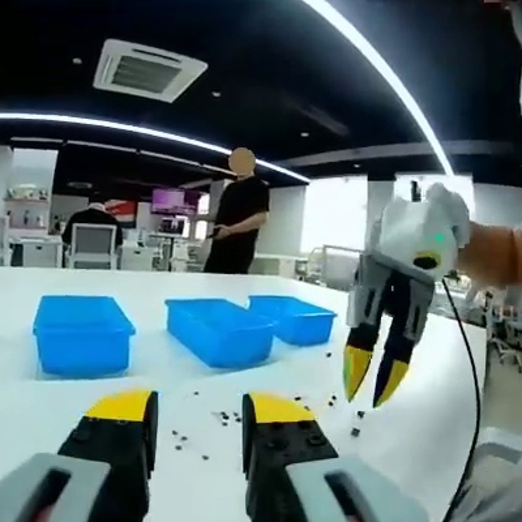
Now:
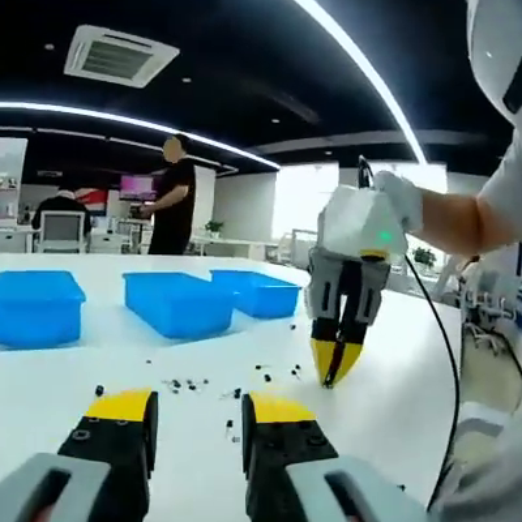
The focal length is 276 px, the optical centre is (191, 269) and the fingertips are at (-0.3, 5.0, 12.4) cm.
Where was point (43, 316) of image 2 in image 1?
[91, 346]
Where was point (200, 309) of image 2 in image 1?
[241, 338]
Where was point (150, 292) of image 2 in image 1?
[193, 320]
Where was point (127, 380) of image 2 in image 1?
[177, 411]
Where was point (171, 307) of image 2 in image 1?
[214, 335]
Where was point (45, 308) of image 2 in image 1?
[93, 338]
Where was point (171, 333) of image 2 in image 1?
[214, 362]
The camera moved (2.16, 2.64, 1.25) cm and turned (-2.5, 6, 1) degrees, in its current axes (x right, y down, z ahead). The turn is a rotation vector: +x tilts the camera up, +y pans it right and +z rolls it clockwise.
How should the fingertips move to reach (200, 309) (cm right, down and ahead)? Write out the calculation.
Same point in image 1: (241, 338)
Lens distortion: too large to triangulate
Depth ≈ 35.5 cm
Right of the camera = (x - centre x) × depth / focal length = (200 - 191) × 35.5 / 276 = 1.2 cm
Down from the camera = (y - centre y) × depth / focal length = (309 - 269) × 35.5 / 276 = 5.1 cm
Offset = (right, down, depth) - fingertips = (1.2, 5.1, 35.5) - (-0.3, 5.0, 12.4) = (1.5, 0.1, 23.1) cm
Would closing now pinch that exact spot? no
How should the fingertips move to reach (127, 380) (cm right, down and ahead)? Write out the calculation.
Same point in image 1: (177, 411)
Lens distortion: too large to triangulate
Depth ≈ 23.2 cm
Right of the camera ≈ -5.8 cm
Down from the camera ≈ 10.1 cm
Offset = (right, down, depth) - fingertips = (-5.8, 10.1, 23.2) - (-0.3, 5.0, 12.4) = (-5.5, 5.1, 10.8) cm
Would closing now pinch that exact spot? no
